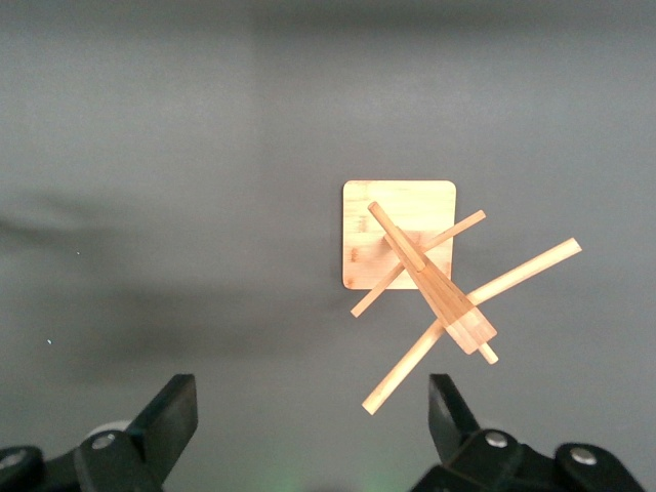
Say the depth of the surface at 82,57.
Answer: ~0.538 m
Camera distance of the surface at 578,235?
Answer: ~0.584 m
How much distance lies between the surface at 240,93 and the surface at 82,57, point to point?
Answer: ~0.220 m
Which object, the surface at 402,463 or the surface at 243,96, has more distance to the camera?
Answer: the surface at 402,463
How far into the scene is the surface at 240,93, counting from the camera?
Answer: ~0.546 m
Estimate how far from the lens the surface at 229,323 is.
Answer: ~0.614 m
i need the depth for the surface at 260,428
Answer: ~0.651 m
